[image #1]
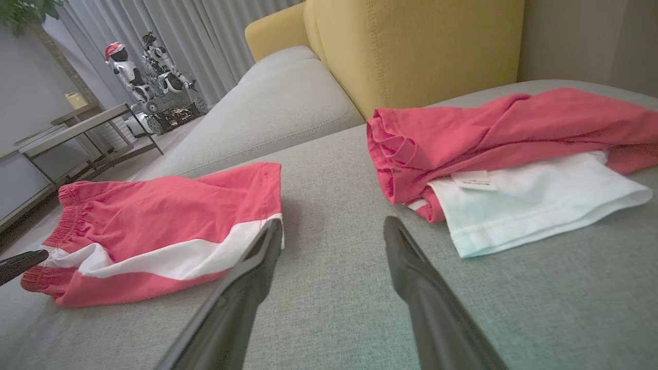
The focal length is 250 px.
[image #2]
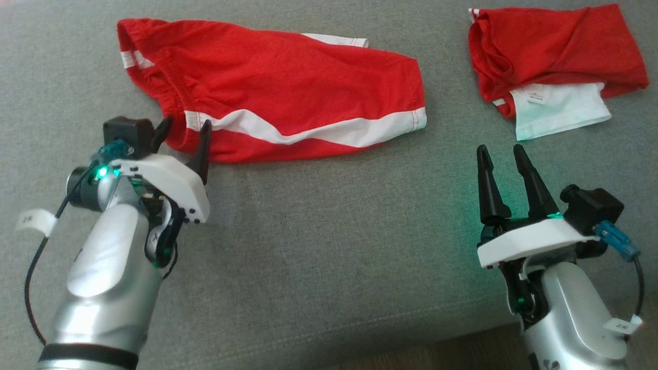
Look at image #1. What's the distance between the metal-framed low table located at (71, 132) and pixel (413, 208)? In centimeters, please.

235.0 cm

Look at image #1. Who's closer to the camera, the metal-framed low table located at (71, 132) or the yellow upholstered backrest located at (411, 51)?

The yellow upholstered backrest

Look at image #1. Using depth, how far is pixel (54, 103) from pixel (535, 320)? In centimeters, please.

381.1 cm

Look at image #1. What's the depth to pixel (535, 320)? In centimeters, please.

12.8 cm

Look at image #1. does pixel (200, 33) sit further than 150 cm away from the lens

Yes

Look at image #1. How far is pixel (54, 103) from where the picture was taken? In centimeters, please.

239.8 cm

